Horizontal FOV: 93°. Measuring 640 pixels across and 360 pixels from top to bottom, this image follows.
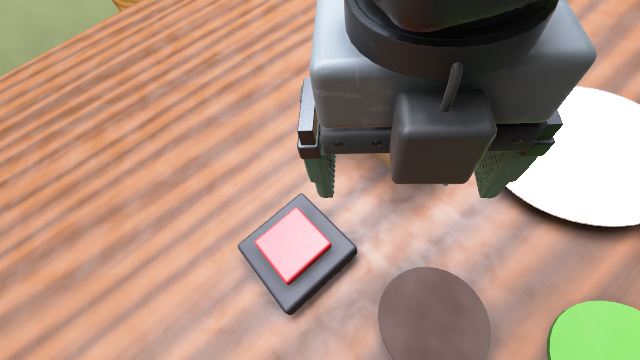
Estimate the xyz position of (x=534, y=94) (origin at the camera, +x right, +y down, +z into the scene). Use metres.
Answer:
(0.078, -0.031, 0.111)

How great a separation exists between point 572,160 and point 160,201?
0.504 metres

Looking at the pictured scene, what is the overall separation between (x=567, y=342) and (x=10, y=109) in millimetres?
943

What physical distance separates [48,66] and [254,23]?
0.480 metres

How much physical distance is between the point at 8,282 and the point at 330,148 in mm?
495

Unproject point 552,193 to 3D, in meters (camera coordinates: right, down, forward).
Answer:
(0.238, 0.014, 0.314)

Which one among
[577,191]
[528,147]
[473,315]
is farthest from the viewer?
[577,191]

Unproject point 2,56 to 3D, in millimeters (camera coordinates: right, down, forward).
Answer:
(-2115, -823, 2045)

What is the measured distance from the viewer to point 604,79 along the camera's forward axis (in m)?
0.393

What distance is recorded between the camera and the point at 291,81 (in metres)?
0.504

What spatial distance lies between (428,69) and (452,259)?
0.860 ft

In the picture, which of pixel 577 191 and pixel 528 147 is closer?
pixel 528 147

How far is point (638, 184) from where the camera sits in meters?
0.307

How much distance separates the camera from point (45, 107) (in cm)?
59.7

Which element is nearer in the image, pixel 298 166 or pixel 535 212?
pixel 535 212

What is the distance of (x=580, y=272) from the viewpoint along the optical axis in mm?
283

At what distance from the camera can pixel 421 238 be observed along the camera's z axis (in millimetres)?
327

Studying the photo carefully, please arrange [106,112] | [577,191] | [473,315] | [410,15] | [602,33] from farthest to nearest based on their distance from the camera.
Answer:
[106,112]
[602,33]
[577,191]
[473,315]
[410,15]

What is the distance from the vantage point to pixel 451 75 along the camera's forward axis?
94 mm

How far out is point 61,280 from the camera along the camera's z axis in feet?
1.249

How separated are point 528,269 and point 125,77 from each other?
0.717 m

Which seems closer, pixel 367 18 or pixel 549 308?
pixel 367 18

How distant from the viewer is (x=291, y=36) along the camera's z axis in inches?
22.55
